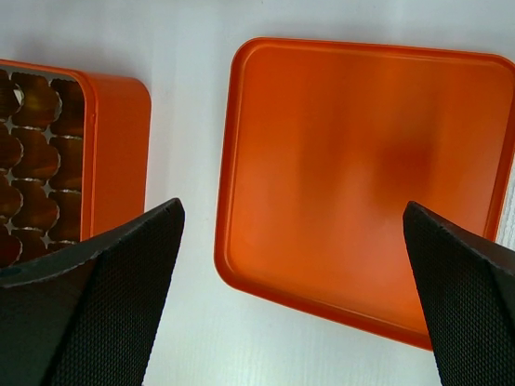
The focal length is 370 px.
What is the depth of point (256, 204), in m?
0.273
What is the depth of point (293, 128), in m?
0.256
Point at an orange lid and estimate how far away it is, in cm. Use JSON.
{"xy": [344, 131], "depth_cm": 24.3}
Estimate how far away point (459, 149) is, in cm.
22.0
